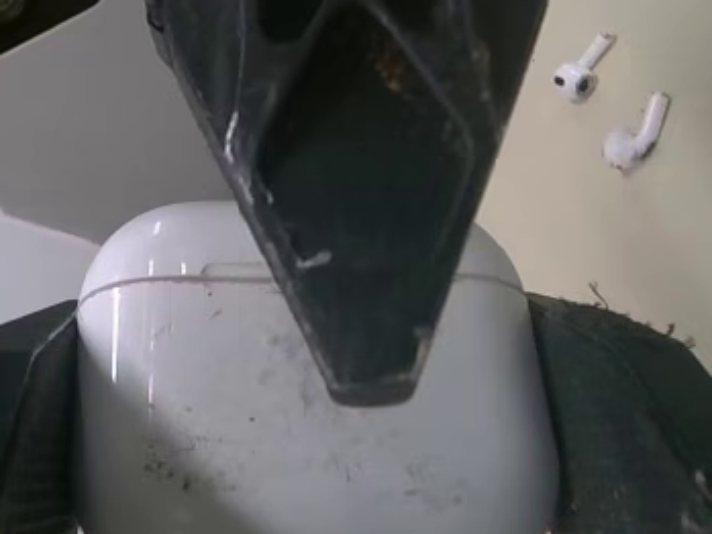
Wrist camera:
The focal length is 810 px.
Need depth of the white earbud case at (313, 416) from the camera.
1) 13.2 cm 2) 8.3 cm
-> 2)
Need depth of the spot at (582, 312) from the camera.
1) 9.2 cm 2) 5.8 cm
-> 1)
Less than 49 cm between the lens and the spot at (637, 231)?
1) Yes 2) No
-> 1)
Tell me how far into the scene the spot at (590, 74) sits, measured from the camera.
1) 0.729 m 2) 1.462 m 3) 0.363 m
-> 3)
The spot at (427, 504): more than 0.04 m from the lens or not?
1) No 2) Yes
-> 2)
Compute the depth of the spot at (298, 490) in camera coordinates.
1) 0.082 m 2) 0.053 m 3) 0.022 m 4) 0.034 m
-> 1)
